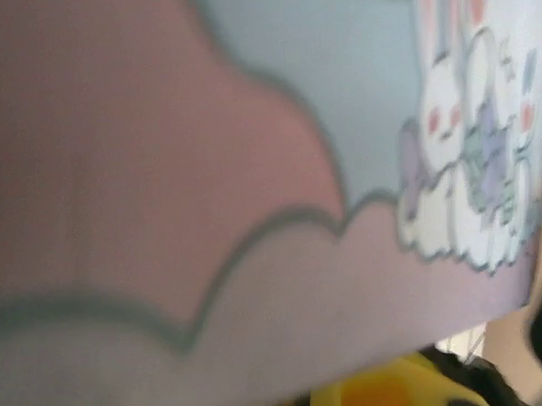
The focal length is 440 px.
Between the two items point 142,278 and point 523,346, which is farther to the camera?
point 523,346

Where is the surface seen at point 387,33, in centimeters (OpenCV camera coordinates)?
(1.7, -2.4, 6.1)

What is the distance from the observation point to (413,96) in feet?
0.218

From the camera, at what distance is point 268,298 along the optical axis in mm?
54

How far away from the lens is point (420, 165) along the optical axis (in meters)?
0.070

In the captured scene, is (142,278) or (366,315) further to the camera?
(366,315)

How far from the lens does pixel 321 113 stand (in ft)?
0.182

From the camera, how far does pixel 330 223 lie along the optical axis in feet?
0.194

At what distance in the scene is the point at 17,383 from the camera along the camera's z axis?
0.127ft

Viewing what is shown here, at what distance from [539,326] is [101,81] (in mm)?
143

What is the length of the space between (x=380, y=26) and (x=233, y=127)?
0.092ft

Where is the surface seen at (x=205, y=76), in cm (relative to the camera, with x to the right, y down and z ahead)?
(-0.7, -1.3, 4.5)

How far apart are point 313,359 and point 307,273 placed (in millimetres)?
14

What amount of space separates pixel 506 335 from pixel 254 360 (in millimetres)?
644

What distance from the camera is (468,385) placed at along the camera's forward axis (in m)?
0.148

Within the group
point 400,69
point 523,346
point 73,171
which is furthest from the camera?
point 523,346

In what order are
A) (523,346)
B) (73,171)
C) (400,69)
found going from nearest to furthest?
(73,171), (400,69), (523,346)

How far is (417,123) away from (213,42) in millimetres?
37

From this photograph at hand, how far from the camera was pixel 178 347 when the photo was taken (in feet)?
0.157

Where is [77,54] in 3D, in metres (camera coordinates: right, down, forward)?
(-0.017, -0.013, 0.038)

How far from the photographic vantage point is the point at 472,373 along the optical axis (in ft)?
0.502

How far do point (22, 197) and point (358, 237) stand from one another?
4.3cm
